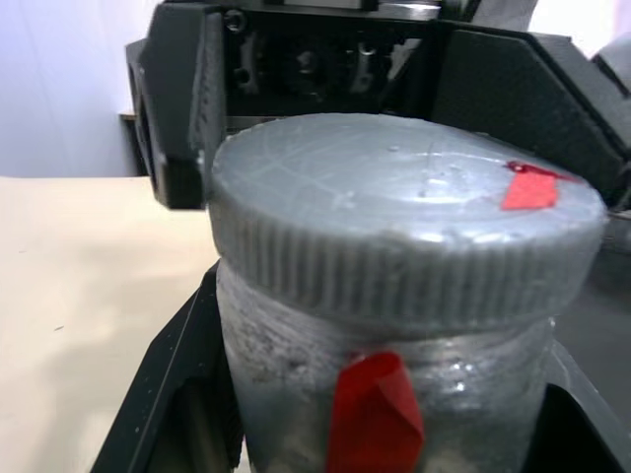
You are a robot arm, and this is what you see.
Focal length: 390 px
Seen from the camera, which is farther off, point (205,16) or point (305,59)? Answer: point (305,59)
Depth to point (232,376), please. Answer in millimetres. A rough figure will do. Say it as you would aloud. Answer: sixty-five millimetres
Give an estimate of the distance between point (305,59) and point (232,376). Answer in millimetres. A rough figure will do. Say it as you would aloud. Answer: seventy-three millimetres
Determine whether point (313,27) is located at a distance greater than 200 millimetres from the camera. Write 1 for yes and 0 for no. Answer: 0
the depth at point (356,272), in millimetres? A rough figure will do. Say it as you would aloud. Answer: fifty-three millimetres
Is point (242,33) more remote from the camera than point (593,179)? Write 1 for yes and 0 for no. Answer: 1
